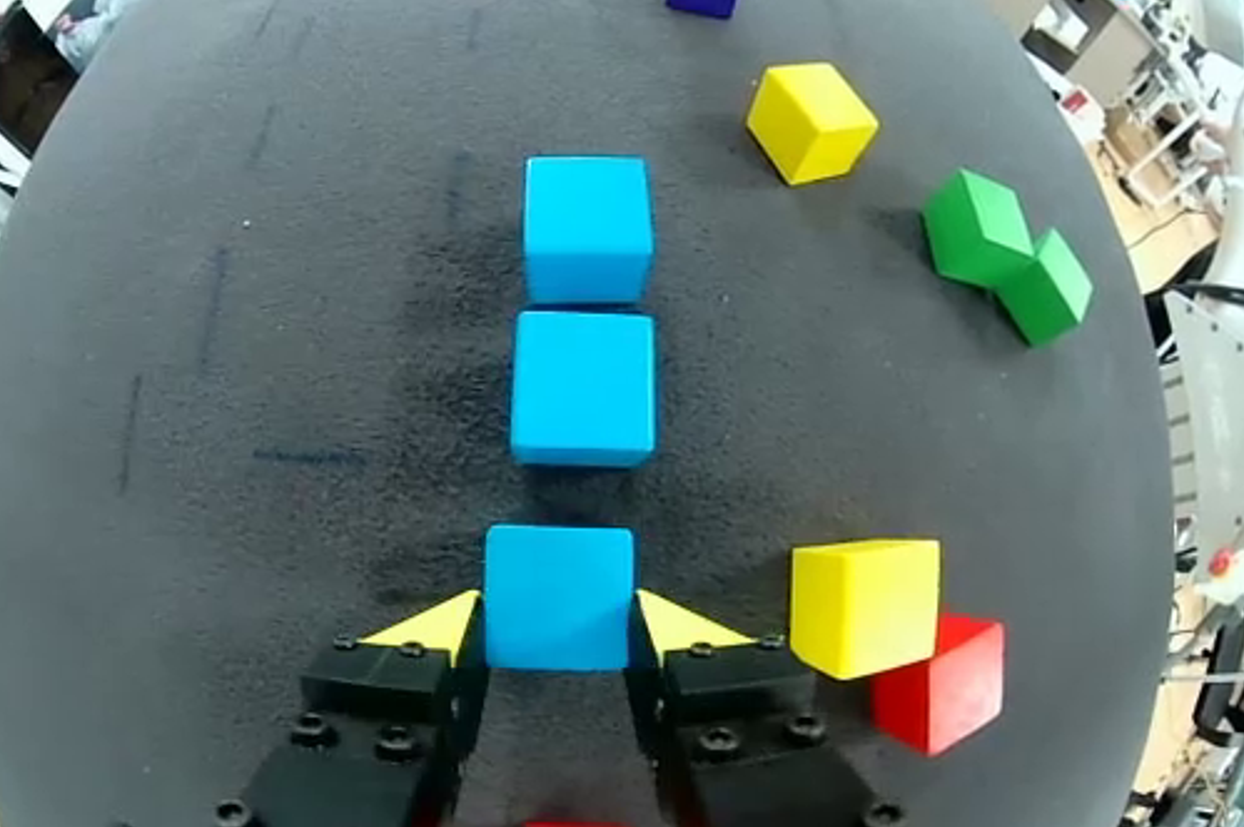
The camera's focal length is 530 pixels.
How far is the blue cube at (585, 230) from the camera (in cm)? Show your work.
True size ≈ 3.0 cm
Endpoints: (524, 230), (651, 230)
Size in pixels = 651 - 524 = 127 px
Distance from the camera = focal length * true size / size in pixels = 530 * 3.0 / 127 = 12.5 cm
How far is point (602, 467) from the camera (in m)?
0.137
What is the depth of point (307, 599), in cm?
12.7
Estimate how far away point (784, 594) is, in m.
0.128
